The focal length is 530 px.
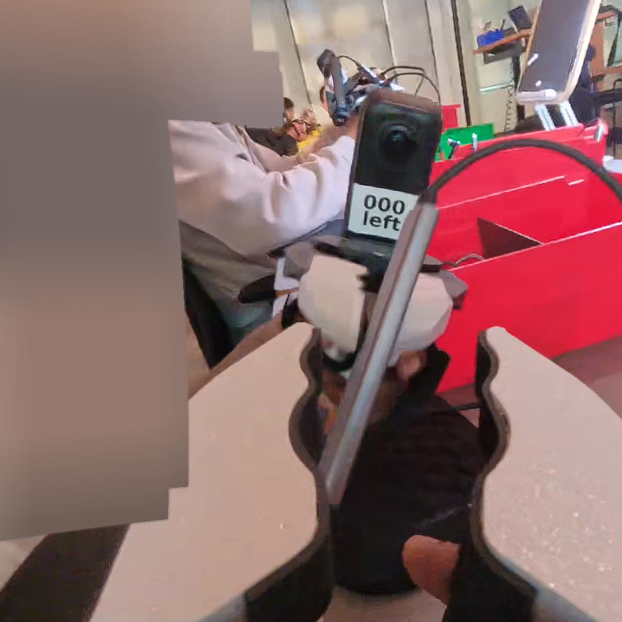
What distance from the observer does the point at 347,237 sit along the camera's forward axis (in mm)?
329

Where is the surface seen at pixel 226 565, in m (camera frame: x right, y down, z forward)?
(-0.010, 0.033, 0.069)

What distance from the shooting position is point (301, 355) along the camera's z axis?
114 mm

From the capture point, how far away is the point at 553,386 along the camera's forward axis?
0.096 m

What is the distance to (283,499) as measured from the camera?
7.8cm

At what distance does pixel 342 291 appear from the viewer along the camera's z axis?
0.207 meters

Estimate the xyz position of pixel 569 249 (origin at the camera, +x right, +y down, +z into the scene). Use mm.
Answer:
(192, -45, 370)

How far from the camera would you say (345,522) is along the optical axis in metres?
0.281

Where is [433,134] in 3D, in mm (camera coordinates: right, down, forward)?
(68, -93, 286)

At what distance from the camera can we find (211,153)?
98.8 cm

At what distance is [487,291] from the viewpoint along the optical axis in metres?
0.377

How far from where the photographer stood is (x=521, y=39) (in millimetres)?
4113
